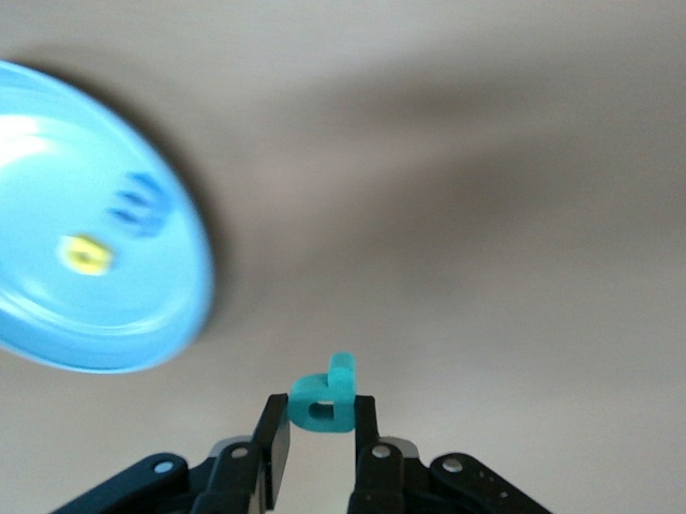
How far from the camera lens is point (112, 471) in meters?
0.39

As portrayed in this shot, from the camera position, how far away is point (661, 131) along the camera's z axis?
0.20m

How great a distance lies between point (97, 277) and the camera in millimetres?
270

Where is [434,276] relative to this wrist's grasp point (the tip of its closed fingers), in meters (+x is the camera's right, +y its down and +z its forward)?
(0.064, -0.053, 0.090)

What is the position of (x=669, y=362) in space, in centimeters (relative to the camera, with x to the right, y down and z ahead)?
(21.2, 6.6, 27.0)

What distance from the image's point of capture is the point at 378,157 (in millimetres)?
222

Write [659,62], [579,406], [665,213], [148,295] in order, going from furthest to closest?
[579,406], [148,295], [665,213], [659,62]

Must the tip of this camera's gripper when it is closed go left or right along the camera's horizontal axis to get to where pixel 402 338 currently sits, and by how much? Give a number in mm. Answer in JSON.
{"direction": "right", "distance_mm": 48}

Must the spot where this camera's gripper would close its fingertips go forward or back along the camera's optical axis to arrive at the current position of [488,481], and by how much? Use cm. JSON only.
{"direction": "back", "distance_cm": 6.2}

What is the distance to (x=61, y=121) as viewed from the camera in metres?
0.22

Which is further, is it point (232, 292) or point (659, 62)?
point (232, 292)

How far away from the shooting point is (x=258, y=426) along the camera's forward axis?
135 mm

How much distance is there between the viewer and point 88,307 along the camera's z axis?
0.28m

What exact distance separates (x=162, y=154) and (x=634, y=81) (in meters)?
0.24

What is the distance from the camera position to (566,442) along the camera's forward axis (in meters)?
0.32

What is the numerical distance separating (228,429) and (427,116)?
0.945 ft

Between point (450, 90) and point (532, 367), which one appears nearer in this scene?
point (450, 90)

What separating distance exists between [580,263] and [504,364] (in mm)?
86

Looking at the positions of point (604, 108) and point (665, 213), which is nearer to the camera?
point (604, 108)

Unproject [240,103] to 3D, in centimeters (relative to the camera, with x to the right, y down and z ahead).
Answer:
(-5.5, -8.2, 21.4)

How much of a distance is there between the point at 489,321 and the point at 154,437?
0.30 meters

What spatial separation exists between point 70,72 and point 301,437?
0.29 m

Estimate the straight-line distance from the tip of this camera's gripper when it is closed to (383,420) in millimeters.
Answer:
172

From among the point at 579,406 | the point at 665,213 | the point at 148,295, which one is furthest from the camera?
the point at 579,406

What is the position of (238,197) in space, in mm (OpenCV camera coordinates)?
(-62, -37, 240)

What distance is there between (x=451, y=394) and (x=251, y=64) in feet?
0.82

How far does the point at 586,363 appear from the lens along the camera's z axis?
0.907 ft
